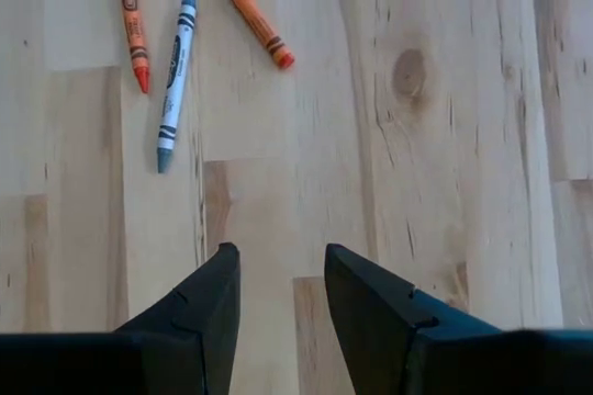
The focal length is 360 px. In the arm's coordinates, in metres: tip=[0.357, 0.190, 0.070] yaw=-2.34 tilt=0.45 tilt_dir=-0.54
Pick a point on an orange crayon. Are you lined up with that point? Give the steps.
Orange crayon: pixel (265, 33)
Spot straight below the gripper: (290, 244)
Gap right in the image: about -0.012 m
Gap up in the image: about 0.111 m
Image right, in the arm's axes = (cos(yaw), sin(yaw)) = (cos(-2.34), sin(-2.34)) = (-0.696, -0.718)
Image up, in the arm's axes = (-sin(yaw), cos(yaw)) = (0.718, -0.696)
Move = gap right * image right + gap up * image up = -0.012 * (-0.696, -0.718) + 0.111 * (0.718, -0.696) = (0.088, -0.069) m
Target = tip + move = (0.357, 0.190) + (0.088, -0.069) = (0.445, 0.121) m
Distance to move = sqrt(0.088^2 + (-0.069)^2) = 0.112 m
Lined up (within 0.02 m)? 0.112 >= 0.02, so no
